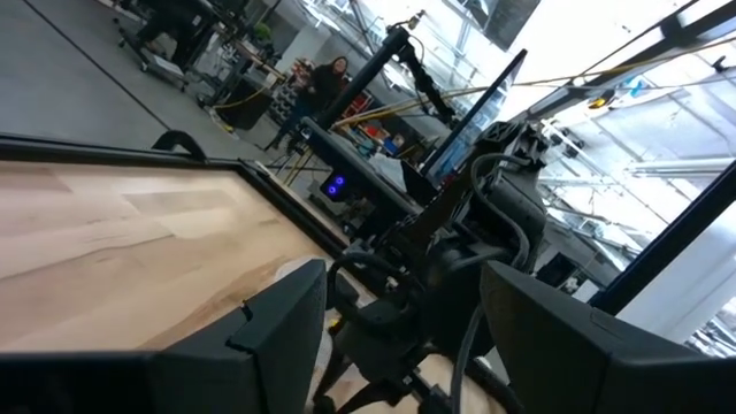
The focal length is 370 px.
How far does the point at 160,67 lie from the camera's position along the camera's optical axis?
367.5 cm

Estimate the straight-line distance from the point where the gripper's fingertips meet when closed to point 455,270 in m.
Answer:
0.167

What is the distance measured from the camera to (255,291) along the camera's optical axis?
473 millimetres

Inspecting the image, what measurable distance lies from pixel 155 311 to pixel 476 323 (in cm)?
28.0

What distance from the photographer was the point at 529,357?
0.080 meters

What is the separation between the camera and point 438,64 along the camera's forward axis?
513.6cm

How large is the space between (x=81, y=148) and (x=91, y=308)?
0.788 feet

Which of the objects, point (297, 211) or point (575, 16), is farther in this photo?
point (575, 16)

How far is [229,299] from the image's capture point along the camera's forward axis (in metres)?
0.422

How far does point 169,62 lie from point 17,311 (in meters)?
4.368

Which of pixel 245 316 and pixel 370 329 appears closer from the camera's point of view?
pixel 245 316

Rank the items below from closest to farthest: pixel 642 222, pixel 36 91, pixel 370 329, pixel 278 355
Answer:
pixel 278 355 → pixel 370 329 → pixel 36 91 → pixel 642 222

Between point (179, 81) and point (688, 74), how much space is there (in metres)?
4.755

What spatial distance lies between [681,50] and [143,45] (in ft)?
14.580

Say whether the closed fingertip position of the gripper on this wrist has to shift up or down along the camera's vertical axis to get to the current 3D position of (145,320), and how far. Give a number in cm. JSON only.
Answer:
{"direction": "down", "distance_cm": 7.6}

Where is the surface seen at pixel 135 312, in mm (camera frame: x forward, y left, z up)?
(318, 204, -88)

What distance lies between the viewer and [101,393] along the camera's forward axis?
0.035 meters

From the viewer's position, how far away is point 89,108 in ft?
8.035

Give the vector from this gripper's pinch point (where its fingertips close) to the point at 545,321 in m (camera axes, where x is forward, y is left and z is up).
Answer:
(-0.036, -0.024, -0.003)

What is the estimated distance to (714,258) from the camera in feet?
10.834

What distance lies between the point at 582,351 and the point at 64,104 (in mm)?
3047

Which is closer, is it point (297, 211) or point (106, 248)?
point (106, 248)

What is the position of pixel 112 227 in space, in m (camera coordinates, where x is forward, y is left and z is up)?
(0.385, 0.270, -0.017)

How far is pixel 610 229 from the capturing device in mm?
4742

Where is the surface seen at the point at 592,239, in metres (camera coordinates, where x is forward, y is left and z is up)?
(4.776, -2.858, -0.379)

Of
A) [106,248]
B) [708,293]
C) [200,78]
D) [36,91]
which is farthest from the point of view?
[200,78]

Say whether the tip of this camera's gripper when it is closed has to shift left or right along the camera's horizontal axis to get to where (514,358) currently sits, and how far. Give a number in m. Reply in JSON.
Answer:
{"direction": "right", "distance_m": 0.023}
